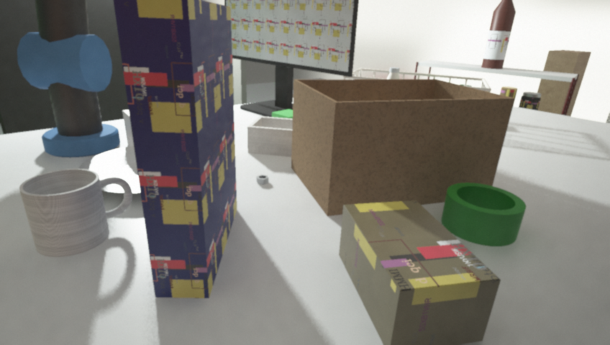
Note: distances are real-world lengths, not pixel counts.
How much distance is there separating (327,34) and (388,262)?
2.539ft

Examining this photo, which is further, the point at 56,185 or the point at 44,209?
the point at 56,185

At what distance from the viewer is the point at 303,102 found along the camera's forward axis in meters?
0.616

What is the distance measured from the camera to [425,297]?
302mm

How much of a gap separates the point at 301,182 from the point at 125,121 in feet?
1.352

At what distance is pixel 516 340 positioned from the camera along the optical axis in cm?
34.3

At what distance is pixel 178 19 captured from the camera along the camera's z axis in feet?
0.905

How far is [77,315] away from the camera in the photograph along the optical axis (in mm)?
348

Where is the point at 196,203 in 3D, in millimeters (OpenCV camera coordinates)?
(-99, 28, 335)

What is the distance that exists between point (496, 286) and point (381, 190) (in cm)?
25.9

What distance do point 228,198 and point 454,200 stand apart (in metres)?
0.306

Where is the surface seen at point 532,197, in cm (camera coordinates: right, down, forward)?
(39.6, 4.3, 64.1)

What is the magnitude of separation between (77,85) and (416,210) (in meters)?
0.656

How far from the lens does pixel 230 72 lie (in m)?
0.462

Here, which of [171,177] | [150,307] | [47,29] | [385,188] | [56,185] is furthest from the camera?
[47,29]

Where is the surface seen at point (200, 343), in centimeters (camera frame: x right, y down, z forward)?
(-9.2, 15.1, 32.4)

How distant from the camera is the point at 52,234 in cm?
41.8

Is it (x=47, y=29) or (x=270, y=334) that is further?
(x=47, y=29)

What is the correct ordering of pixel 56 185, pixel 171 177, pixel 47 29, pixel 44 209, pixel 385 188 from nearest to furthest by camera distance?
pixel 171 177 < pixel 44 209 < pixel 56 185 < pixel 385 188 < pixel 47 29

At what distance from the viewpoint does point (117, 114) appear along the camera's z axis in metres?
2.055

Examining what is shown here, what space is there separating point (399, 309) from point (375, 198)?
0.272m

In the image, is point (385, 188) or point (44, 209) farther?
point (385, 188)

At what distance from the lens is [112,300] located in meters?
0.369
